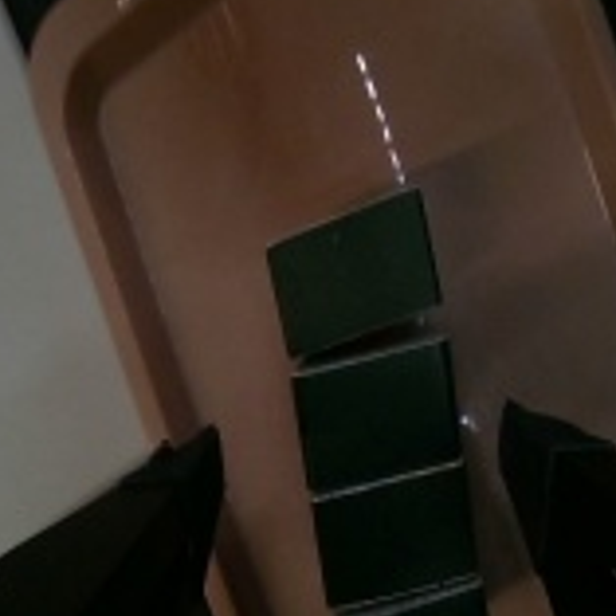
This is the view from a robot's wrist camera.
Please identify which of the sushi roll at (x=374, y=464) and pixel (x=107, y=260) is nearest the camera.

sushi roll at (x=374, y=464)

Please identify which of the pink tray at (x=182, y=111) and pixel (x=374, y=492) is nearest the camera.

pixel (x=374, y=492)

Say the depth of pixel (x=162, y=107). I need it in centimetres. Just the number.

18.3

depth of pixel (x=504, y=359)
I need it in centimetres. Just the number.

17.8

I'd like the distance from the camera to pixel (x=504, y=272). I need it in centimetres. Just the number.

17.8

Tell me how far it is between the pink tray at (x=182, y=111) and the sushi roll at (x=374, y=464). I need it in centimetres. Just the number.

9.5

